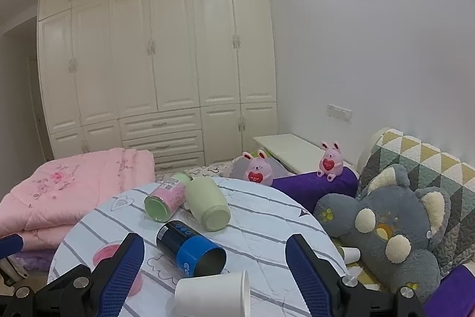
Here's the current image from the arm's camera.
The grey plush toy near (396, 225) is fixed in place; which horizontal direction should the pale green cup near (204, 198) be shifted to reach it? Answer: right
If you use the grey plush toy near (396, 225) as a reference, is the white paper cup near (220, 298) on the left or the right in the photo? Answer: left
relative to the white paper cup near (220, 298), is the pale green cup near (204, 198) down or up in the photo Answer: up
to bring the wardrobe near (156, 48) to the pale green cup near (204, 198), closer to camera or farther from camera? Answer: closer
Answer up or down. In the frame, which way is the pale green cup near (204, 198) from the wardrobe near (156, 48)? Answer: down
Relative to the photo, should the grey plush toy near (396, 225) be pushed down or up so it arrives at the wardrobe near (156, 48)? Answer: up
